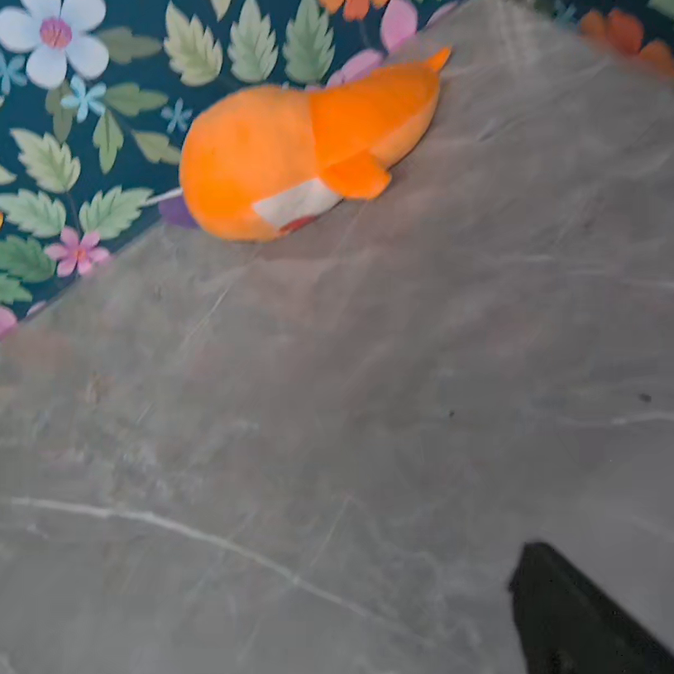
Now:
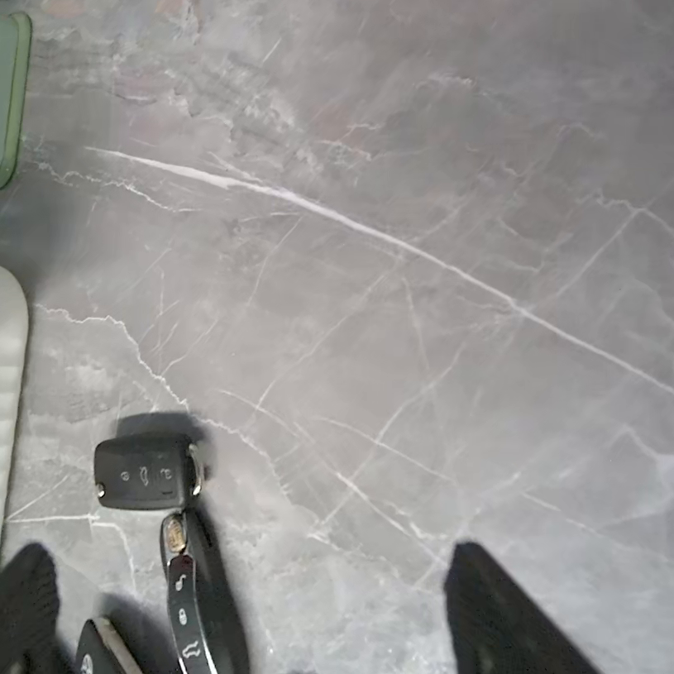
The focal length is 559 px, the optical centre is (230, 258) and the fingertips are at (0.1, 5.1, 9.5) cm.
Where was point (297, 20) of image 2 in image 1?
[160, 393]
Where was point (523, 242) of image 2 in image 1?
[292, 529]
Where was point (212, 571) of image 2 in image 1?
out of view
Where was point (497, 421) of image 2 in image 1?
out of view
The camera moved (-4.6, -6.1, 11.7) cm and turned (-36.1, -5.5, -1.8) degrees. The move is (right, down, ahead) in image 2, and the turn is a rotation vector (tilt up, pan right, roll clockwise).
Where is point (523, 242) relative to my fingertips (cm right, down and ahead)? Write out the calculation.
Match in image 1: (292, 529)
Lens distortion: small
Without the rotation = (292, 529) rotated by (36.1, 5.5, 1.8) degrees = (338, 160)
Shift in x = 338 - 523 = -185 px
Pixels from centre = 338 - 230 = 108 px
Depth = (focal length * move right - pixels from centre * move ahead) / shift = (559 * (-4.6) - 108 * 11.7) / (-185) = (-2571.4 - 1263.6) / (-185) = -3835 / (-185) = 20.7 cm
Right of the camera = (x - centre x) * depth / focal length = (523 - 230) * 20.7 / 559 = 10.8 cm
Down from the camera = (y - centre y) * depth / focal length = (242 - 258) * 20.7 / 559 = -0.6 cm
Offset = (right, down, depth) - fingertips = (10.8, -0.6, 20.7) - (0.1, 5.1, 9.5) = (10.7, -5.7, 11.2) cm
Between the fingers? no
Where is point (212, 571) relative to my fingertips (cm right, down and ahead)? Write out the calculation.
Match in image 1: out of view, so can't triangulate
Estimated depth: about 26.0 cm
Right of the camera: about -0.9 cm
Down from the camera: about 13.6 cm
Offset = (right, down, depth) - fingertips = (-0.9, 13.6, 26.0) - (0.1, 5.1, 9.5) = (-1.0, 8.5, 16.5) cm
Between the fingers? no
